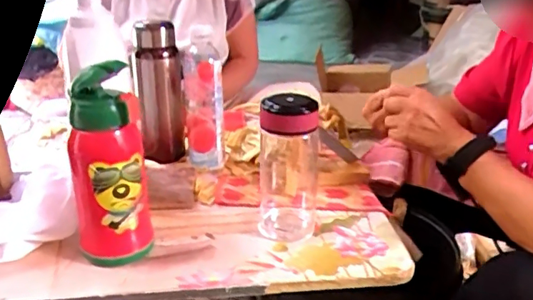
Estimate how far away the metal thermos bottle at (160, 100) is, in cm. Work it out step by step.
Endpoints: (148, 19), (167, 163)
Physical span ≈ 24.3 cm
Apparent span = √((167 − 148)² + (163 − 19)²) = 145 px
Focal length ≈ 520 px
Distance = focal length × physical span / apparent span = 520 × 24.3 / 145 = 87.1 cm
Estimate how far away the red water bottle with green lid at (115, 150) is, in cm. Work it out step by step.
Endpoints: (96, 63), (121, 265)
Physical span ≈ 22.8 cm
Apparent span = √((121 − 96)² + (265 − 63)²) = 204 px
Distance = focal length × physical span / apparent span = 520 × 22.8 / 204 = 58.1 cm
